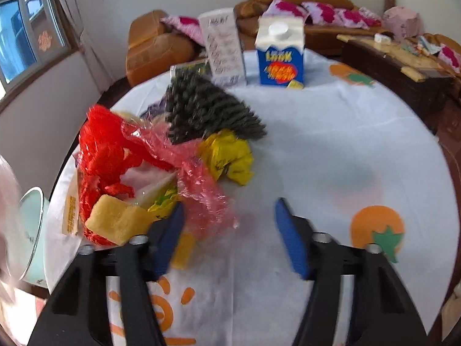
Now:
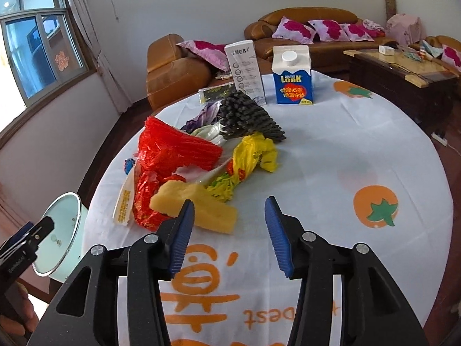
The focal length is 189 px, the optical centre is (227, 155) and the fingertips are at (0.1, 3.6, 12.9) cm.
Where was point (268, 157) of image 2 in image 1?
[238, 165]
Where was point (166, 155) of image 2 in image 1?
[106, 157]
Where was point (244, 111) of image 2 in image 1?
[197, 102]
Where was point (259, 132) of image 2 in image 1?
[228, 130]
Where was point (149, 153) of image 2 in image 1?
[86, 154]
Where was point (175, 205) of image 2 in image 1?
[111, 229]
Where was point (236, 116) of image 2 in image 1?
[186, 110]
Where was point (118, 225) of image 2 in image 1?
[69, 235]
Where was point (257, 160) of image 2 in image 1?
[222, 171]
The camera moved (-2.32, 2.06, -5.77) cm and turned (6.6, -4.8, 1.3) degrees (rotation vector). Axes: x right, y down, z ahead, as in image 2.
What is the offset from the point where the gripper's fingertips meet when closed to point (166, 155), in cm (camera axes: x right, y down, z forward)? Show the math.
Same point in image 1: (106, 157)
Lens distortion: too large to triangulate
Estimated depth ~ 20.7 cm
Right of the camera ~ -6.9 cm
Down from the camera ~ 0.0 cm
From the fingertips = (right, down, depth) - fingertips = (-6.9, 0.0, 20.7) - (0.1, 3.6, 12.9) = (-7.0, -3.6, 7.8) cm
Between the fingers? no
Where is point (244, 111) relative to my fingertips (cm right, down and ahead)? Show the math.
Same point in image 1: (197, 102)
Lens distortion: small
Without the rotation = (197, 102) rotated by (-6.6, 4.8, -1.3) degrees = (213, 126)
Shift in x = 213 - 244 = -31 px
Pixels from centre = 213 - 227 = -14 px
Depth = (focal length * move right - pixels from centre * move ahead) / shift = (189 * (-2.32) - (-14) * (-5.77)) / (-31) = (-438.48 - 80.78) / (-31) = -519.26 / (-31) = 16.8 cm
Right of the camera = (x - centre x) * depth / focal length = (244 - 227) * 16.8 / 189 = 1.5 cm
Down from the camera = (y - centre y) * depth / focal length = (111 - 155) * 16.8 / 189 = -3.9 cm
From the fingertips = (right, down, depth) - fingertips = (1.5, -3.9, 16.8) - (0.1, 3.6, 12.9) = (1.4, -7.5, 3.9) cm
Between the fingers? no
